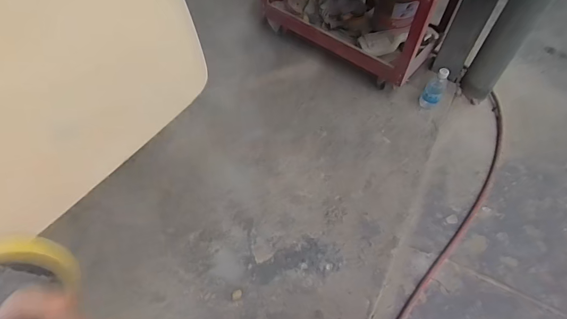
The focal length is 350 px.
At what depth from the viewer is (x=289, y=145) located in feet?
3.764

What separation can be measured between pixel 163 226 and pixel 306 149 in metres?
0.496

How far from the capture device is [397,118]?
1226mm

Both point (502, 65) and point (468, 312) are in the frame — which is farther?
point (502, 65)

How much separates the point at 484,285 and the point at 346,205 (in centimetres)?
42.0

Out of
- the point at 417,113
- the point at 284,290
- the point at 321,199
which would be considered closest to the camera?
the point at 284,290

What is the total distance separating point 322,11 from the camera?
1.318m

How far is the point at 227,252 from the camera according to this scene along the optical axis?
933 mm

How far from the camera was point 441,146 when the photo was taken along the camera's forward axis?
3.891ft

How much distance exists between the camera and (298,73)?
132.5 centimetres

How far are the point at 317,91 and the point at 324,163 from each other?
0.348 m

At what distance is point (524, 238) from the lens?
3.292ft

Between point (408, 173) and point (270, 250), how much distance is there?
0.508 m

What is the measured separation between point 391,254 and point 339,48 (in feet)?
2.585

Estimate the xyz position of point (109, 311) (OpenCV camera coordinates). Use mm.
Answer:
(-413, 360, 822)

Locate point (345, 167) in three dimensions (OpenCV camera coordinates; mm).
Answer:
(199, 27, 1109)

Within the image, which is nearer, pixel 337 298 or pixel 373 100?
pixel 337 298

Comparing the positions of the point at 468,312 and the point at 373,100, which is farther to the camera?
the point at 373,100

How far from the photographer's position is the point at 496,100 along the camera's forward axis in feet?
4.216

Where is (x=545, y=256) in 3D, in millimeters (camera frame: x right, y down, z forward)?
(746, 277, 987)

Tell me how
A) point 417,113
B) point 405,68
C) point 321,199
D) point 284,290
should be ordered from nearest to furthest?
1. point 284,290
2. point 321,199
3. point 405,68
4. point 417,113

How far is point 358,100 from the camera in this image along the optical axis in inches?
50.45

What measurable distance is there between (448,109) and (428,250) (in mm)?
570
